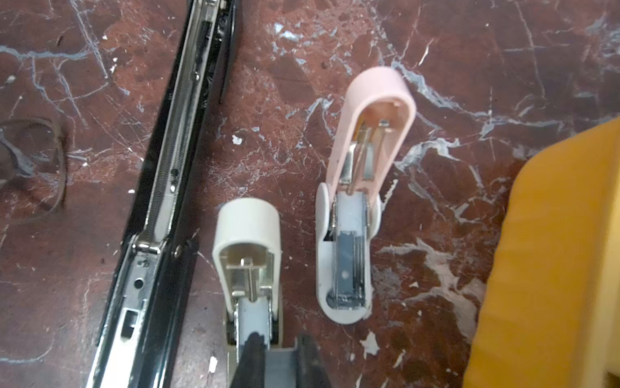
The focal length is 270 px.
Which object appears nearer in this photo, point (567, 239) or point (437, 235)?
point (567, 239)

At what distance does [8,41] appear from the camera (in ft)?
0.47

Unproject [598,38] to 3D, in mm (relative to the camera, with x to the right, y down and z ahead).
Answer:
(185, -95, 202)

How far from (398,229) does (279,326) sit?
0.272ft

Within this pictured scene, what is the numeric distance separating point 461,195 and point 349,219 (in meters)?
0.08

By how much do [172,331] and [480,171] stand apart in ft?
0.62

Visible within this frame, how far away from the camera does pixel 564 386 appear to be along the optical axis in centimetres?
10.3

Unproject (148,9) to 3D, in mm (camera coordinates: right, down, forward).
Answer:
(-102, -108, 159)

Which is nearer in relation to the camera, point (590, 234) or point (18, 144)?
point (590, 234)

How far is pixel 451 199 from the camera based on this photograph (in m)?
0.17

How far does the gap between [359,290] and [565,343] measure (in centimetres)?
7.2

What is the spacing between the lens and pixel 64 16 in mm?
150

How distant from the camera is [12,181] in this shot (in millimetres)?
134

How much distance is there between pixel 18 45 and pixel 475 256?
293mm

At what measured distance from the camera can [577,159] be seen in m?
0.14

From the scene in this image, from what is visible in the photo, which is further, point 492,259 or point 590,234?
point 492,259

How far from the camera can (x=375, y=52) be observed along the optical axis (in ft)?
0.58

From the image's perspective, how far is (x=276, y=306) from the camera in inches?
4.79

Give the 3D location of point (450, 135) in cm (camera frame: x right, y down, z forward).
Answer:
(8.3, -3.3, 17.7)

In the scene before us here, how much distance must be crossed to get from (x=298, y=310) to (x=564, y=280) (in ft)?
0.36

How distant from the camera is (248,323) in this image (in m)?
0.12
